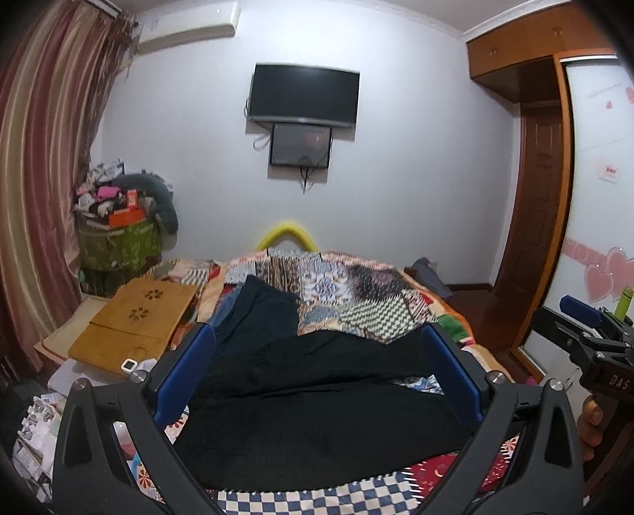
camera to the surface at (234, 438) distance pls
I need it in meters. Return JSON. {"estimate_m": 0.27}
What's the camera's distance to the surface at (431, 134) in meters? Return JSON. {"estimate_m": 1.63}
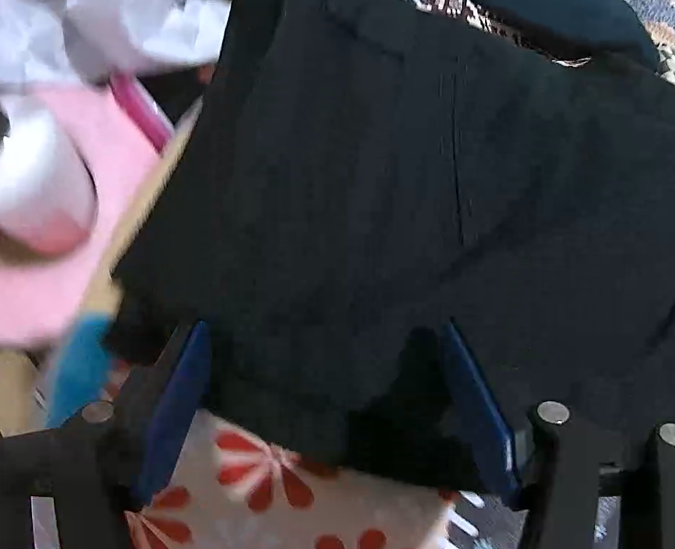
camera to the surface at (175, 510) distance pls
I need it in meters. Return JSON. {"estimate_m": 0.12}
What's the camera's distance to the surface at (364, 447) in meters? Return JSON. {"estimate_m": 0.13}
